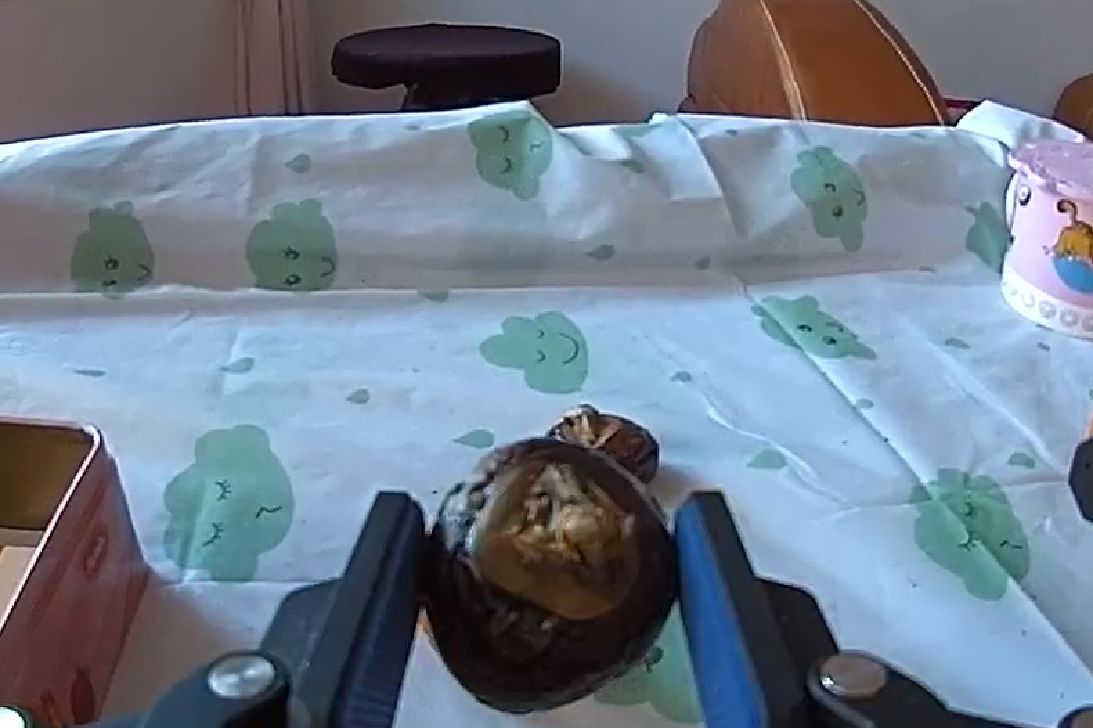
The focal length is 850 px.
Q1. What's the 3D distance the pink tin at x=1090, y=213 to the dark wrinkled fruit at x=552, y=563?
A. 619 millimetres B. 1696 millimetres C. 374 millimetres D. 1025 millimetres
A1. C

Q2. How wide does the dark wrinkled fruit at x=552, y=563 measure?
A. 20 millimetres B. 36 millimetres
A2. B

Q3. From where this photo was taken, how far away is the dark wrinkled fruit at x=552, y=563?
A. 58 millimetres B. 31 millimetres C. 199 millimetres D. 107 millimetres
A3. D

